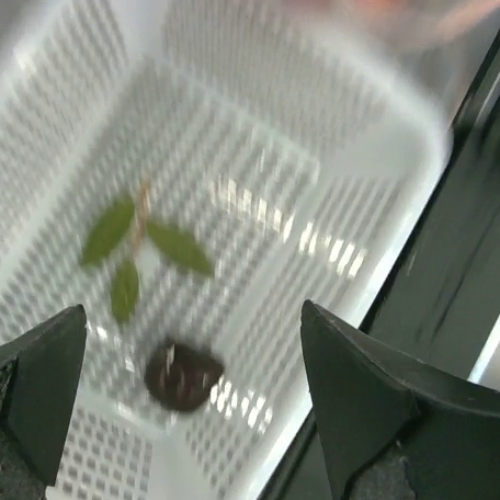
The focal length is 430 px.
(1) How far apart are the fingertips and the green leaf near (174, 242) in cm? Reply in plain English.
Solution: About 21.0 cm.
